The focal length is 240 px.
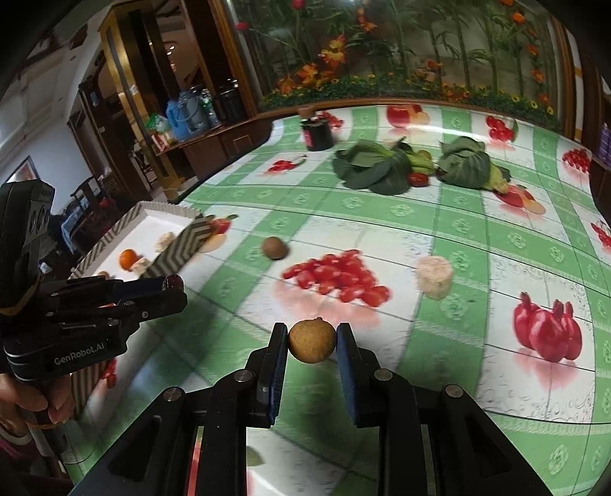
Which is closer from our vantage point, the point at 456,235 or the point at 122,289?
the point at 122,289

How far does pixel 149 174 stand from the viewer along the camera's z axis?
3.360m

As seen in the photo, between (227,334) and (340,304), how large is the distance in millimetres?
94

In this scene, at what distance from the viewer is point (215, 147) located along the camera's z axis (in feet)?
4.143

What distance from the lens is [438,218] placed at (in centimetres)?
21.4

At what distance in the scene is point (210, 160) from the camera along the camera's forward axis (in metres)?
1.369

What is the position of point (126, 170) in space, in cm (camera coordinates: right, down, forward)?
(-273.6, -152.5, 253.6)

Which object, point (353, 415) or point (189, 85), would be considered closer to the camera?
point (353, 415)

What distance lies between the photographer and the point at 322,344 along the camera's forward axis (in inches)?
4.25

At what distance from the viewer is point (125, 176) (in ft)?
8.320

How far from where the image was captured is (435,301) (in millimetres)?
156

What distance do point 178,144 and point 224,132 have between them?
480 mm

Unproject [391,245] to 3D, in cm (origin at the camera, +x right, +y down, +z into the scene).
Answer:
(7.6, -2.4, 20.4)

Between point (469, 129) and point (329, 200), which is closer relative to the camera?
point (329, 200)

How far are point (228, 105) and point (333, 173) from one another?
1.264 m

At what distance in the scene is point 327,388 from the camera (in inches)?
5.33

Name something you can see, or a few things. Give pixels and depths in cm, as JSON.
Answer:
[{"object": "tray", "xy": [172, 252], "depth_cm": 24.1}, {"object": "tan round longan", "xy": [312, 340], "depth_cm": 10.8}]

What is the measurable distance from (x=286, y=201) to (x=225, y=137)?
126.8 cm
